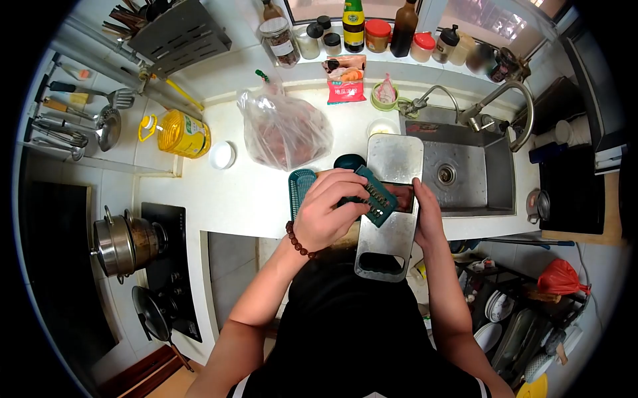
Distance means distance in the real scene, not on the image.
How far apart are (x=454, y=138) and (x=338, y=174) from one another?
3.388 feet

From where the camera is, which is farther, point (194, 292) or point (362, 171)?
point (194, 292)

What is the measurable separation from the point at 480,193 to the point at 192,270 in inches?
58.55

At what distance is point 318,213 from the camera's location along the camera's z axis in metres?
0.256

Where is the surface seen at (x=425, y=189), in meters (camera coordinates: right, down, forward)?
(0.187, -0.009, 0.347)

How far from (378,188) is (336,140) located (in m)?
0.465

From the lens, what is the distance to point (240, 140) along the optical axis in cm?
76.0

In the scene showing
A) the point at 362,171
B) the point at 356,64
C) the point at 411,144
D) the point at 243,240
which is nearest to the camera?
the point at 362,171

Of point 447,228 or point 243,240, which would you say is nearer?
point 447,228

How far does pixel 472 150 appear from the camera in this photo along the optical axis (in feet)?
2.736

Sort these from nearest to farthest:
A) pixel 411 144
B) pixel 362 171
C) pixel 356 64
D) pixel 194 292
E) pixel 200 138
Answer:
pixel 362 171
pixel 411 144
pixel 356 64
pixel 200 138
pixel 194 292

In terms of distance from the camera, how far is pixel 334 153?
2.327ft

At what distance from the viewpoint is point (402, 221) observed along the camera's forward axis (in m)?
0.364

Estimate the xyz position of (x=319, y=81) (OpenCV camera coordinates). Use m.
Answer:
(-0.018, -0.425, 0.680)

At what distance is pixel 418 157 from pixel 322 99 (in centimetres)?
51.6

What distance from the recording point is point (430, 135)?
3.275ft

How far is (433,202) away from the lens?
33.0 cm

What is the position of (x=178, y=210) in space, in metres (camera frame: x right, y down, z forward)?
(-0.678, 0.075, 0.775)

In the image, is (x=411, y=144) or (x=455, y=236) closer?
(x=411, y=144)

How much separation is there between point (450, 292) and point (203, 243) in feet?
3.058

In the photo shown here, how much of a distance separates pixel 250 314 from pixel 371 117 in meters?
0.707

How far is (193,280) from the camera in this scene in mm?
785

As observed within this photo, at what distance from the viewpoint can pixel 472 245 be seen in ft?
3.789
